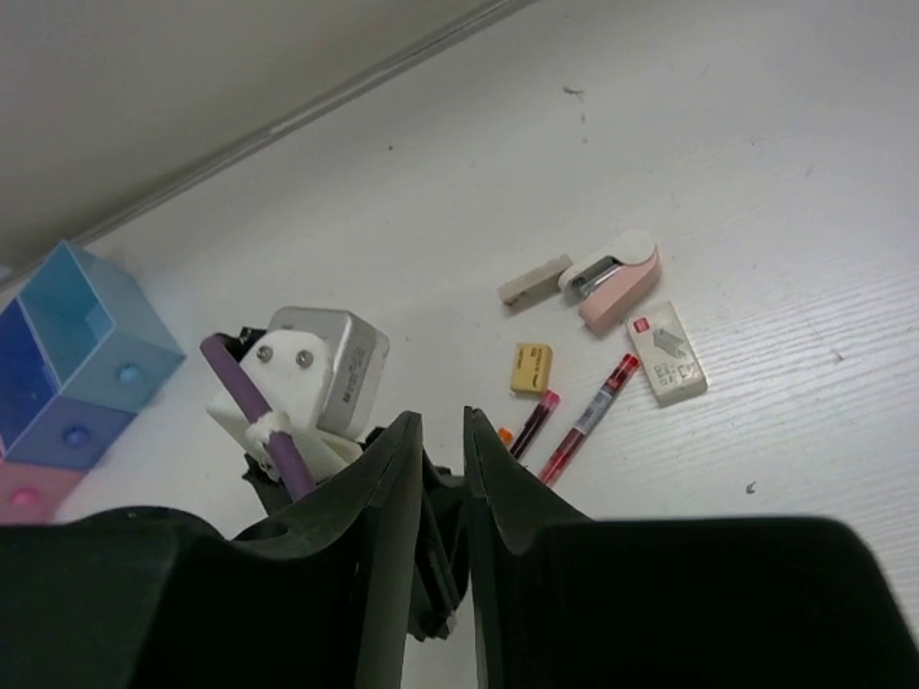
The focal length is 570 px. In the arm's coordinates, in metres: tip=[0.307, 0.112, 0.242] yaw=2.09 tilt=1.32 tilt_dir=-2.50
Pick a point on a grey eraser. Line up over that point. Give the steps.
Grey eraser: pixel (534, 282)
Spot straight below the gripper: (610, 519)
Offset right in the picture ≈ -0.030 m
Offset up in the picture ≈ 0.154 m
Picture right, in the arm's axes = (cos(yaw), sin(yaw)) = (cos(2.09), sin(2.09)) = (-0.496, 0.868)
Picture up, in the arm's axes = (-sin(yaw), cos(yaw)) = (-0.868, -0.496)
Move = offset right × picture right + offset up × picture up = -0.030 × (-0.496, 0.868) + 0.154 × (-0.868, -0.496) = (-0.119, -0.102) m
Target = tip + move = (0.307, 0.112) + (-0.119, -0.102) = (0.188, 0.010) m
Distance to move = √((-0.119)² + (-0.102)²) = 0.157 m
Lined up to begin with (within 0.02 m)? 0.157 ≥ 0.02, so no
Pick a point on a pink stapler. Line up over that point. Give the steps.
Pink stapler: pixel (615, 282)
Spot straight below the gripper: (610, 519)
Offset right in the picture ≈ 0.024 m
Offset up in the picture ≈ 0.139 m
Picture right, in the arm's axes = (cos(yaw), sin(yaw)) = (cos(2.09), sin(2.09)) = (-0.496, 0.868)
Picture up, in the arm's axes = (-sin(yaw), cos(yaw)) = (-0.868, -0.496)
Move = offset right × picture right + offset up × picture up = 0.024 × (-0.496, 0.868) + 0.139 × (-0.868, -0.496) = (-0.133, -0.048) m
Target = tip + move = (0.307, 0.112) + (-0.133, -0.048) = (0.174, 0.064) m
Distance to move = √((-0.133)² + (-0.048)²) = 0.141 m
Lined up to begin with (within 0.02 m)? 0.141 ≥ 0.02, so no
